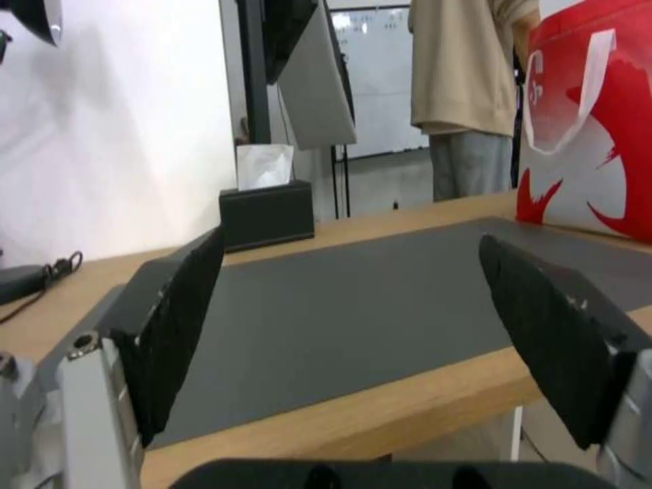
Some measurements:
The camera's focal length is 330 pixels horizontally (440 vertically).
Q: What's the z-distance of the spot at (x=460, y=402) from the camera? Report lengths in meters. No need to be exact.
A: Roughly 0.27 metres.
Q: Please tell me whether the spot at (x=282, y=421) or the spot at (x=37, y=154) is farther from the camera.
A: The spot at (x=37, y=154).
Q: Camera-to-spot at (x=346, y=401) range? Report lengths in meters. No need to be exact.
A: Roughly 0.28 metres.
Q: Which is farther away in this picture, the spot at (x=387, y=115) or the spot at (x=552, y=57)?
A: The spot at (x=387, y=115).
Q: Estimate the distance that separates the spot at (x=552, y=57) and the spot at (x=282, y=421). Report lengths in meters. No need to be exact.
A: Roughly 0.60 metres.
